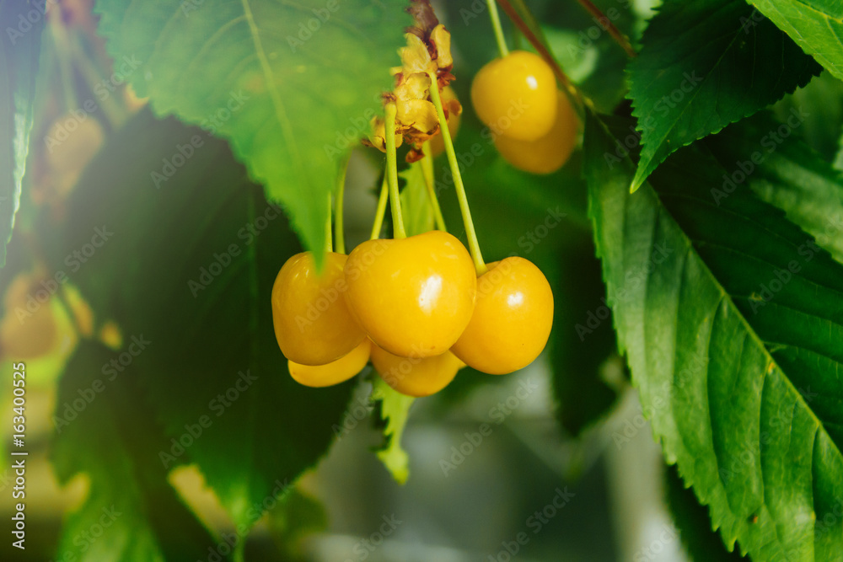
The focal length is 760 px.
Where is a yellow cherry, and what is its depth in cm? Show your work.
Location: (411, 291)
Edges: (346, 280), (474, 300)
Apparent span = sqrt((474 - 346)^2 + (300 - 280)^2) = 130 px
Real span ≈ 2.0 cm
Depth = focal length * real span / apparent span = 760 * 2.0 / 130 = 11.7 cm
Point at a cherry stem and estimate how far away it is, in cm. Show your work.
Location: (456, 179)
Edges: (429, 71), (481, 273)
Apparent span = sqrt((481 - 429)^2 + (273 - 71)^2) = 209 px
Real span ≈ 3.6 cm
Depth = focal length * real span / apparent span = 760 * 3.6 / 209 = 13.1 cm
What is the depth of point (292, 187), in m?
0.094
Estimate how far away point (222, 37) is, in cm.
11.0
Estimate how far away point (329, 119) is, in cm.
10.2
